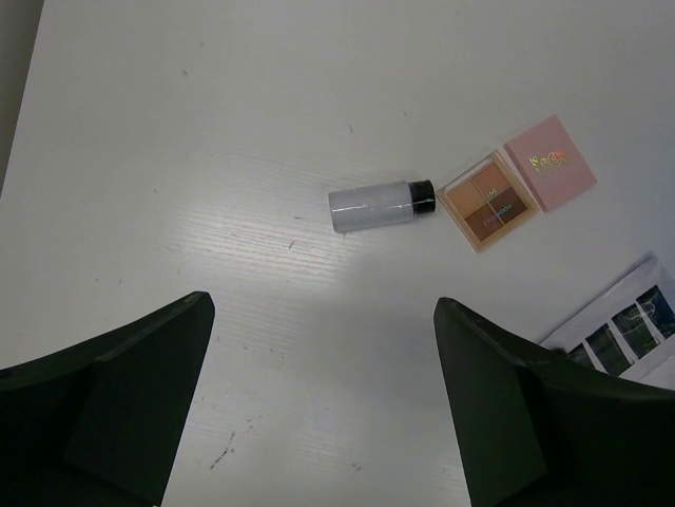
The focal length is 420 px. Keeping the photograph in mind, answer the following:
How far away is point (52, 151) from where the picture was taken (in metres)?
0.399

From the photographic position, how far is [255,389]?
15.06 inches

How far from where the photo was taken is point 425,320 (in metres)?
0.378

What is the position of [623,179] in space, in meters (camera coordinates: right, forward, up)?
(0.262, 0.375, 0.072)

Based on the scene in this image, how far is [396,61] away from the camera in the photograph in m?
0.388

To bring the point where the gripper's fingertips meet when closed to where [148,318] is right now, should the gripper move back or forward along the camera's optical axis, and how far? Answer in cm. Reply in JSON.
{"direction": "back", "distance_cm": 3.4}

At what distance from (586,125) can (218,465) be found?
0.463m

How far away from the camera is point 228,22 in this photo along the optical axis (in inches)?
15.61

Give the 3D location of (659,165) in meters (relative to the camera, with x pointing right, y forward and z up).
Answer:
(0.294, 0.374, 0.084)

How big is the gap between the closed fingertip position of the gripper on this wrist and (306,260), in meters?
0.237

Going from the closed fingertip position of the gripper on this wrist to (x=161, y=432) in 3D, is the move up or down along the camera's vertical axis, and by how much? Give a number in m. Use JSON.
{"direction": "down", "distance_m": 0.031}

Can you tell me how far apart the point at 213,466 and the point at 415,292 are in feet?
0.809

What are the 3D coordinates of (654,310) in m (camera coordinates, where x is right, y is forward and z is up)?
(0.286, 0.370, -0.047)

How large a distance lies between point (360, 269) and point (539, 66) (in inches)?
9.94

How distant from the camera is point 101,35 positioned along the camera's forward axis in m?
0.402

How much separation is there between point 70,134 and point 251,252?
0.703 feet

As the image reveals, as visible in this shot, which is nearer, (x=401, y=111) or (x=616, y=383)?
(x=616, y=383)

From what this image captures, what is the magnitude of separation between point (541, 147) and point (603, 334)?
0.178 m

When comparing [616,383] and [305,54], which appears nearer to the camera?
[616,383]

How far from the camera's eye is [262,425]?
1.251 ft

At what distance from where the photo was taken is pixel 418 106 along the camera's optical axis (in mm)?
385

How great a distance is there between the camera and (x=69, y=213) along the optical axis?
39.6 cm

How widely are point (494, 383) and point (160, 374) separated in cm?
8.5

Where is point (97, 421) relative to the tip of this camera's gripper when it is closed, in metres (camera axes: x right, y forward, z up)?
(-0.042, -0.068, -0.016)
